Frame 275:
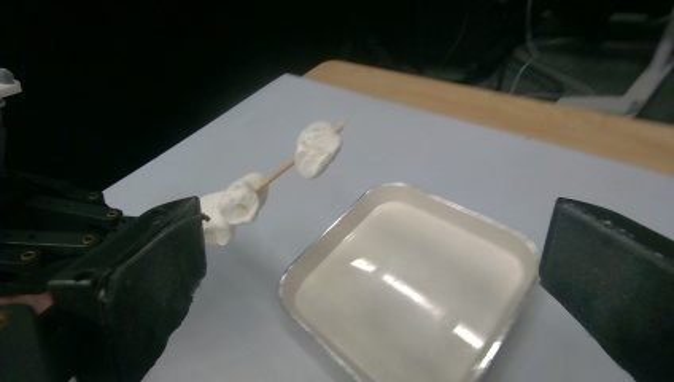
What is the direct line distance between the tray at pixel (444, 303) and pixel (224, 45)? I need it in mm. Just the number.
1040
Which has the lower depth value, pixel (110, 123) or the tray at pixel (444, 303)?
tray at pixel (444, 303)
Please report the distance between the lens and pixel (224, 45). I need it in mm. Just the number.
1043
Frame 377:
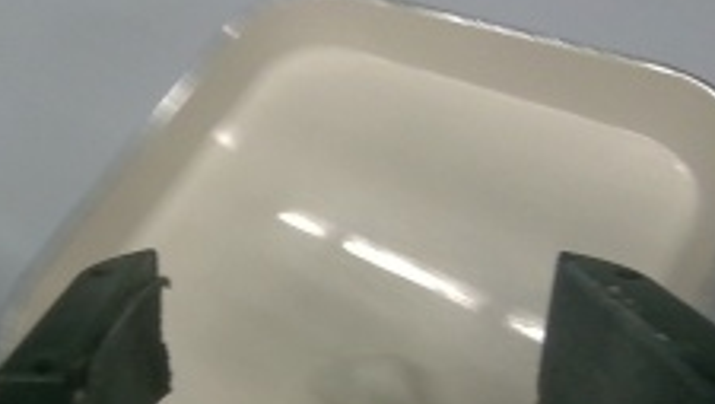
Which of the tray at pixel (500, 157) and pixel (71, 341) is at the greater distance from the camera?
tray at pixel (500, 157)
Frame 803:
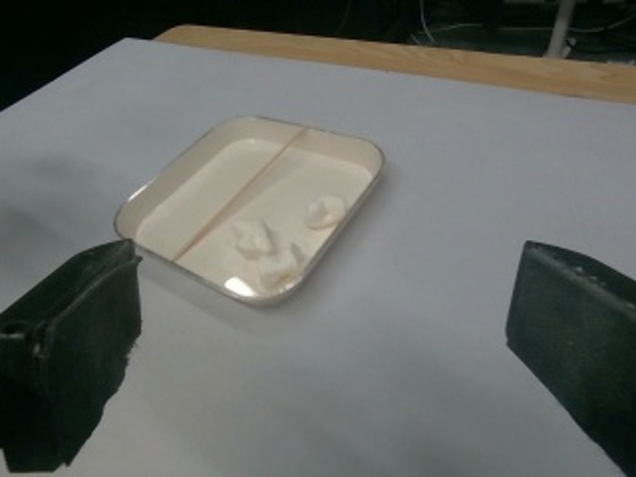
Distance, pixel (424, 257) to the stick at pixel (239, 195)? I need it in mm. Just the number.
137
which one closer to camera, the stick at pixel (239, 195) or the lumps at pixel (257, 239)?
lumps
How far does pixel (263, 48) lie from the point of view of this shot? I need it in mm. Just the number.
534
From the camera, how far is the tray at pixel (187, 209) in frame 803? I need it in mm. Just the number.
307
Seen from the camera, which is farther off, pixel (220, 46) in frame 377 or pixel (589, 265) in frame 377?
pixel (220, 46) in frame 377
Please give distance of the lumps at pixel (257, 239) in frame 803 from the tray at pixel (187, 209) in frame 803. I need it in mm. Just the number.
73
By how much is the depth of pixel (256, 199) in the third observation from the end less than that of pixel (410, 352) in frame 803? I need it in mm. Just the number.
56
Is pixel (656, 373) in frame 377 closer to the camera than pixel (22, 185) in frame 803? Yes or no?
Yes.
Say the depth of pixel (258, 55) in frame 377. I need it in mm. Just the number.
225
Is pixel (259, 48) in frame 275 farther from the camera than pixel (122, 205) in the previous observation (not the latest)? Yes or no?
Yes.
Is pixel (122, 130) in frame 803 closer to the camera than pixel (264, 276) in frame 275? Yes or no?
No.
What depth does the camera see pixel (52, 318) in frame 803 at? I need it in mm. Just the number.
58
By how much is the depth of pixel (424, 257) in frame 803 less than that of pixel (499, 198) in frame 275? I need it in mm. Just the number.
45
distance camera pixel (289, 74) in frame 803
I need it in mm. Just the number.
435
